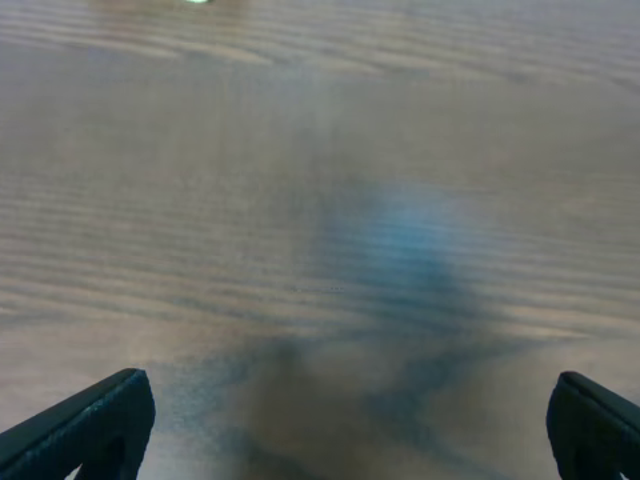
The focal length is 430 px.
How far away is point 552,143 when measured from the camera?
26.4 centimetres

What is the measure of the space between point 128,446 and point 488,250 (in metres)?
0.191

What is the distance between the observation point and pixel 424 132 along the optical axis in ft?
0.872

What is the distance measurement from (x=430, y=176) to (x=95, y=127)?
19.9 centimetres

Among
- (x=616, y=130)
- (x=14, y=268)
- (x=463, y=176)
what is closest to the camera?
(x=14, y=268)

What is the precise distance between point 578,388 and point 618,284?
0.171m

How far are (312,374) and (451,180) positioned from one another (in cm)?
13.5

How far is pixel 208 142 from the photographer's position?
0.259m

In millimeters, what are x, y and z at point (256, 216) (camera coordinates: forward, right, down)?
(234, -33, -12)

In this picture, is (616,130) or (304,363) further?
(616,130)

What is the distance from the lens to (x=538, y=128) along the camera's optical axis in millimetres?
270

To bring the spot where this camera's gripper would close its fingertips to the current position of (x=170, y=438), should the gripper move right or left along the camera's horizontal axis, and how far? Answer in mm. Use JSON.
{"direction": "left", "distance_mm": 67}

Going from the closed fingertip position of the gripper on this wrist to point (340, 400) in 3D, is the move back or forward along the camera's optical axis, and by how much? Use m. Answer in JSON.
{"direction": "forward", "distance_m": 0.094}

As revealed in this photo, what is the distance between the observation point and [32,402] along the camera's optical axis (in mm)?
188

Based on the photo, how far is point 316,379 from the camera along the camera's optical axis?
19.3cm

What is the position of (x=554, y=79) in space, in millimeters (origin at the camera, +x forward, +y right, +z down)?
(294, 165, -114)

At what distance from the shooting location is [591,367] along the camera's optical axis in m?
0.196

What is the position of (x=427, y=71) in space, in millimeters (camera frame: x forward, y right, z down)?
(294, 74, -116)

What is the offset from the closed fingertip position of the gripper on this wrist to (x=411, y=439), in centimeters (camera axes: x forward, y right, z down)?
(8.6, 3.4, 5.1)

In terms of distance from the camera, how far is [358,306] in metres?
0.210

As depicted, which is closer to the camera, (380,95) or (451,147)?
(451,147)

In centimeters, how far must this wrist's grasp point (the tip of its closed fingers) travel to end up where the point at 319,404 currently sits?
10.0

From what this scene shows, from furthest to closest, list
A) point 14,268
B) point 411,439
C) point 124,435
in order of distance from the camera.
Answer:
point 14,268, point 411,439, point 124,435

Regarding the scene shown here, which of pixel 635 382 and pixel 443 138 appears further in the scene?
pixel 443 138

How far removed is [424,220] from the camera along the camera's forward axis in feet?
0.767

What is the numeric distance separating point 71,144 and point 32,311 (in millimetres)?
101

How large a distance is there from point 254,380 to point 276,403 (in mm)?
14
